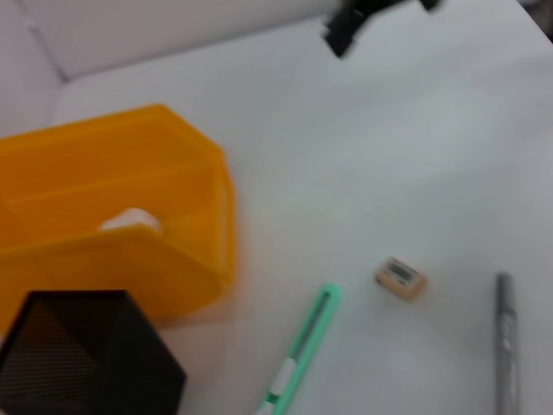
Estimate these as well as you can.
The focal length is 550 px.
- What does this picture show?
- A blurry view of a white surface holding an orange bin with something pale inside, a black container, a green pen-like object, a small tan block and a grey stick-like object, with a dark object at the top edge.
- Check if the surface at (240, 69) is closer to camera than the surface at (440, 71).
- no
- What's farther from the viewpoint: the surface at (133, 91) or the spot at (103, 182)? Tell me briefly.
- The farther one is the surface at (133, 91).
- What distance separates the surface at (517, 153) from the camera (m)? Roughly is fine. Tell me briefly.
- Close to 0.48 m.
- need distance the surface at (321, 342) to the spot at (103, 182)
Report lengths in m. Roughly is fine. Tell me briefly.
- Around 0.23 m, point to point.
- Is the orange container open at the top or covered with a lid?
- It is open at the top.
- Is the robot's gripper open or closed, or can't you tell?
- It can't be told from this photo, because the gripper's jaws aren't clearly in view.
